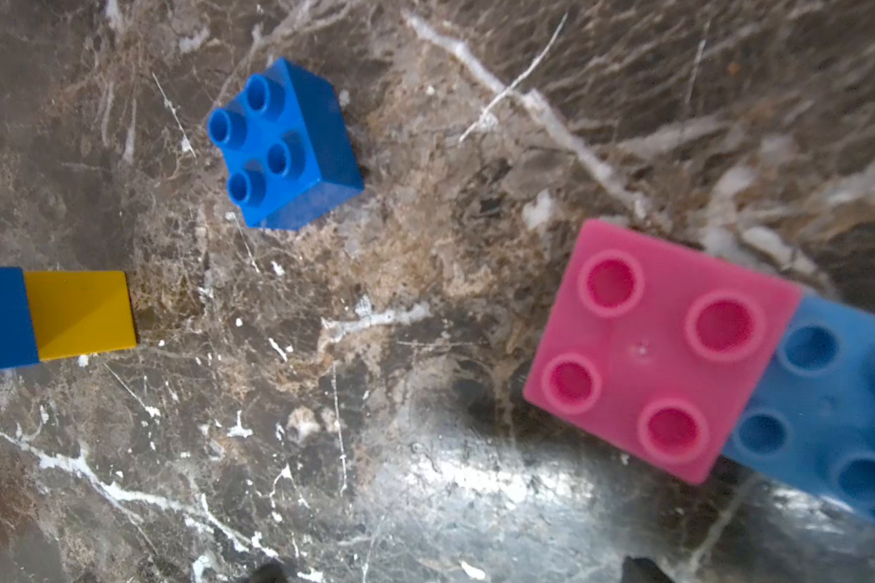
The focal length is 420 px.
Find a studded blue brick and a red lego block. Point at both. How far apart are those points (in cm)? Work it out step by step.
Studded blue brick: pixel (281, 138), depth ≈ 11.3 cm
Red lego block: pixel (667, 322), depth ≈ 6.4 cm
Gap across the image ≈ 9.3 cm
Depth gap = 11.3 - 6.4 = 4.9 cm
Distance = √(gap across the image² + depth gap²) = √(9.3² + 4.9²) = 10.5 cm
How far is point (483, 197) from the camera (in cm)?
11.3
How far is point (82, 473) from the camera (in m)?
0.234
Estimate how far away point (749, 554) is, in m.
0.101
